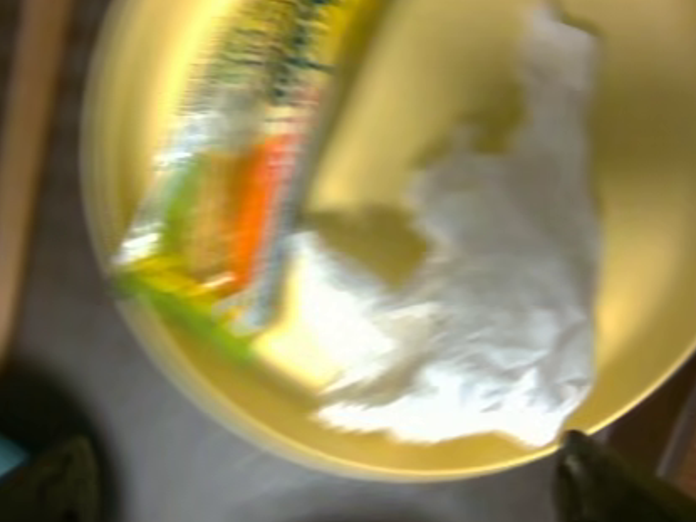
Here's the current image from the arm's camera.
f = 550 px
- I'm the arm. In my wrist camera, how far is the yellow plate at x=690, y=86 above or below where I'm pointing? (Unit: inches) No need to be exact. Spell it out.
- Up two inches.
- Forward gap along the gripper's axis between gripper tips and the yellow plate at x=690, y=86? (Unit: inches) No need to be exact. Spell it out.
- Three inches.
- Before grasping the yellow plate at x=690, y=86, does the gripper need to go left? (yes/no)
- No.
